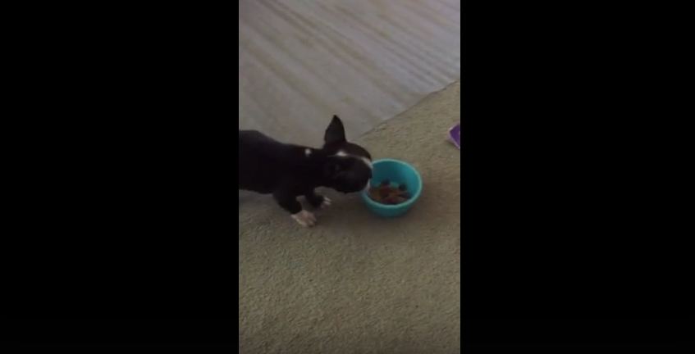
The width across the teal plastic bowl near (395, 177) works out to 0.14 m.
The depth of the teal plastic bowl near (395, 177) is 1.90 m.
